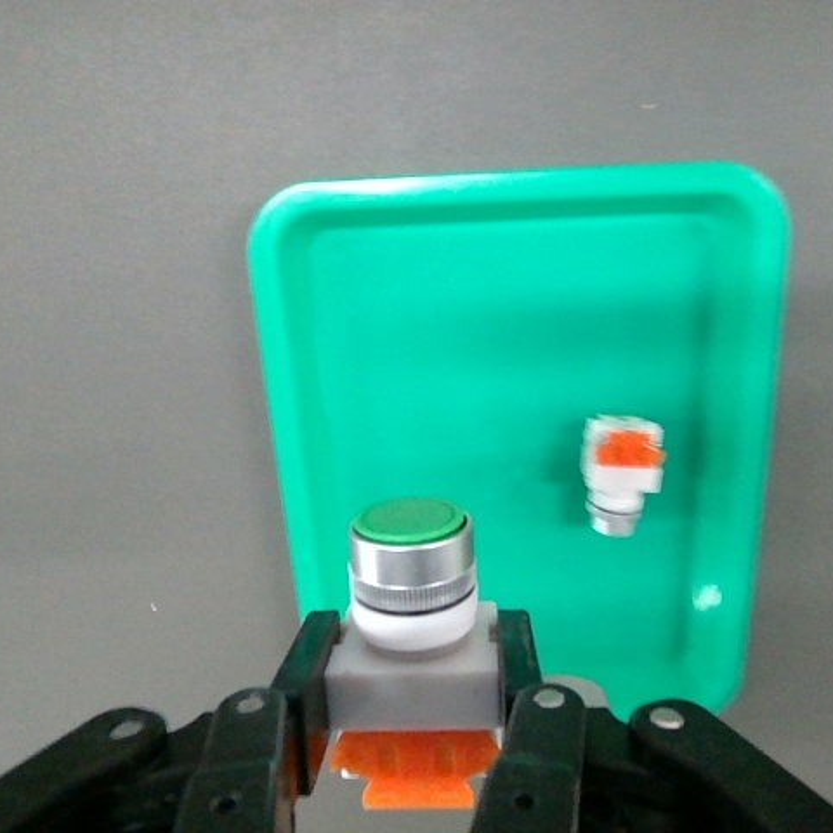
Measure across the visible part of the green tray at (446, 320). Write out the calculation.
Real span ≈ 26.2 cm
Opposite edges: (279, 457), (769, 433)
Span in the image = √((769 - 279)² + (457 - 433)²) = 491 px
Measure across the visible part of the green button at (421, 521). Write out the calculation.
Real span ≈ 2.5 cm
Opposite edges: (354, 521), (464, 521)
Span in the image = 464 - 354 = 110 px
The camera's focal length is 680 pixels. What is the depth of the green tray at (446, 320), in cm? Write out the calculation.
Depth = focal length × real span / span in the image = 680 × 26.2 / 491 = 36.3 cm
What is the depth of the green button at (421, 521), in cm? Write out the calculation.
Depth = focal length × real span / span in the image = 680 × 2.5 / 110 = 15.5 cm
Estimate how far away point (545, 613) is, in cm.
42.8
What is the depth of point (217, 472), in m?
0.40
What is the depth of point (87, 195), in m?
0.35
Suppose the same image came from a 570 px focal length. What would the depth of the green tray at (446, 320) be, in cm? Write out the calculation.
Depth = focal length × real span / span in the image = 570 × 26.2 / 491 = 30.4 cm
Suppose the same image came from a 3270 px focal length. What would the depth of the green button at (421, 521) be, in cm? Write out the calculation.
Depth = focal length × real span / span in the image = 3270 × 2.5 / 110 = 74.3 cm
